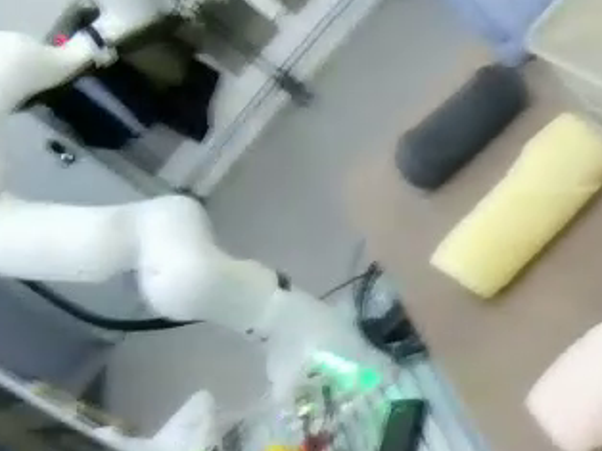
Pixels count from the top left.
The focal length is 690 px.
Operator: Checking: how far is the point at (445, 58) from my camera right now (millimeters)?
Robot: 3157mm
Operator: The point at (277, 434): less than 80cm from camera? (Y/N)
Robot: N
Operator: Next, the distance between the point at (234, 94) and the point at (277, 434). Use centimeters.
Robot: 355.7cm
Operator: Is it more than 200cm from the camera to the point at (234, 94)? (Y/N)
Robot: Y
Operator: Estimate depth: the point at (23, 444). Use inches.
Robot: 43.9in
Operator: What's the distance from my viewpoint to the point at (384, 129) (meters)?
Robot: 3.206m
